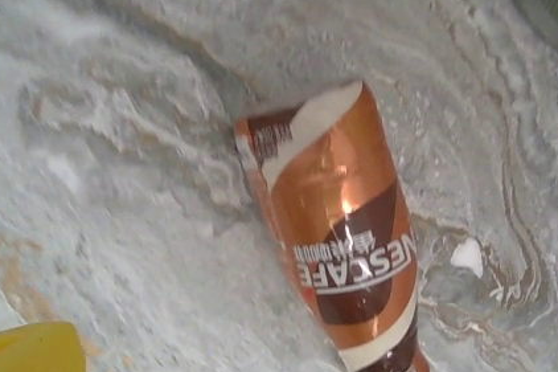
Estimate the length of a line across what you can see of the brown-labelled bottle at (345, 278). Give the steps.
True size ≈ 4.8 cm
Endpoints: (301, 293), (415, 256)
Apparent size = √((415 - 301)² + (293 - 256)²) = 120 px
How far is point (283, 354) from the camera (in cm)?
23.7
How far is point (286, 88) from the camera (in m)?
0.251
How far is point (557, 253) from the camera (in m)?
0.300
